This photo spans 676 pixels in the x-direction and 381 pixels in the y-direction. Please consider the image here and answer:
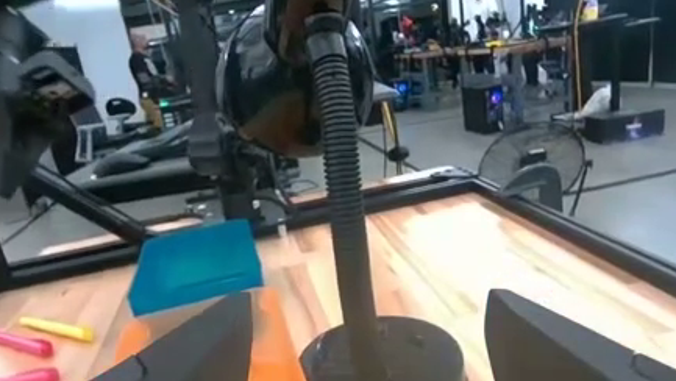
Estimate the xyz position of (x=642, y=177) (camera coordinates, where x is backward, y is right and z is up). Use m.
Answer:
(-3.238, 1.918, 0.080)

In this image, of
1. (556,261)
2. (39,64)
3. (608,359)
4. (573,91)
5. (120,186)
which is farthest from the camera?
(573,91)

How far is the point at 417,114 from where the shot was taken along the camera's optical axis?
18.280ft

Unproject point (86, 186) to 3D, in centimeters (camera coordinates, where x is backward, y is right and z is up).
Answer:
(-106.6, -53.8, 0.8)

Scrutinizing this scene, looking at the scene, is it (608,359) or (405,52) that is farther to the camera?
(405,52)

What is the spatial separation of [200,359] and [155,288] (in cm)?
52.2

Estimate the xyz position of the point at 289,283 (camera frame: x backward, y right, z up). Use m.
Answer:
(-0.593, -0.058, -0.111)

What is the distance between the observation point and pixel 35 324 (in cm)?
56.7

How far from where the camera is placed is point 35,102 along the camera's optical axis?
0.399m

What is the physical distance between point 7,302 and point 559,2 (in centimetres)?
480.4

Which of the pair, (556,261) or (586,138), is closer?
(556,261)

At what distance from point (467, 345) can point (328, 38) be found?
0.275 meters

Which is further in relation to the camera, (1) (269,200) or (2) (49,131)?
(1) (269,200)

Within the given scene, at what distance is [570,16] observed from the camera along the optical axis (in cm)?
433.4

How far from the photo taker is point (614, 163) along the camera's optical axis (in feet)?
11.679

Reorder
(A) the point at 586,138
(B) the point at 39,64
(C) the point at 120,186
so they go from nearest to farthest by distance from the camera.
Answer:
1. (B) the point at 39,64
2. (C) the point at 120,186
3. (A) the point at 586,138

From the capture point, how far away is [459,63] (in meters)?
5.287

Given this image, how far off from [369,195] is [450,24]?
15.230 feet

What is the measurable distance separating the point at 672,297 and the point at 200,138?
1.904 feet

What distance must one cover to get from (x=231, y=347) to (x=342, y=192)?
213mm

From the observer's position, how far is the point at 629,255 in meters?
0.513

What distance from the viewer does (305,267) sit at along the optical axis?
0.632 metres

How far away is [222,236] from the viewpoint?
2.058 ft
